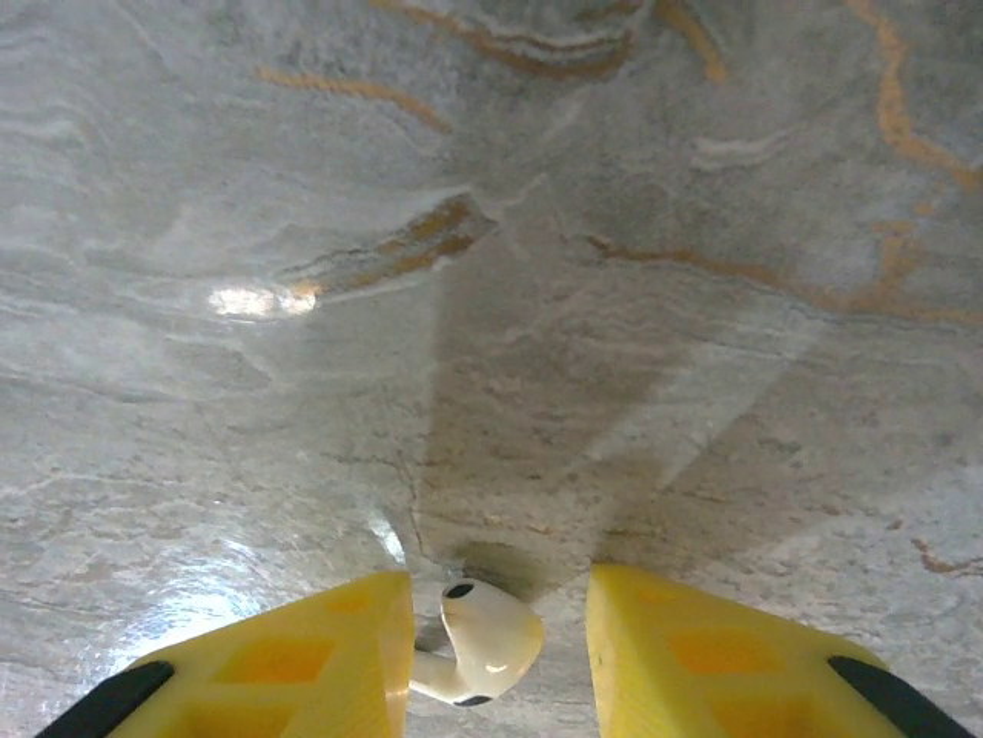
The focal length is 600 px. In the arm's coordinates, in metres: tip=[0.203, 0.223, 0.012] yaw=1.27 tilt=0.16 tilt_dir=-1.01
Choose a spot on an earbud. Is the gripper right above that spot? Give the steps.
Earbud: pixel (496, 634)
Going straight down, the gripper lands at: (500, 597)
Offset right in the image: about 0.000 m
Offset up in the image: about -0.002 m
Image right, in the arm's axes = (cos(yaw), sin(yaw)) = (cos(1.27), sin(1.27)) = (0.296, 0.955)
Image up, in the arm's axes = (-sin(yaw), cos(yaw)) = (-0.955, 0.296)
Move = offset right * image right + offset up * image up = 0.000 * (0.296, 0.955) + (-0.002) * (-0.955, 0.296) = (0.002, -0.001) m
Target = tip + move = (0.203, 0.223) + (0.002, -0.001) = (0.205, 0.222) m
Distance to move = sqrt(0.002^2 + (-0.001)^2) = 0.002 m
Lined up (within 0.02 m)? 0.002 < 0.02, so yes
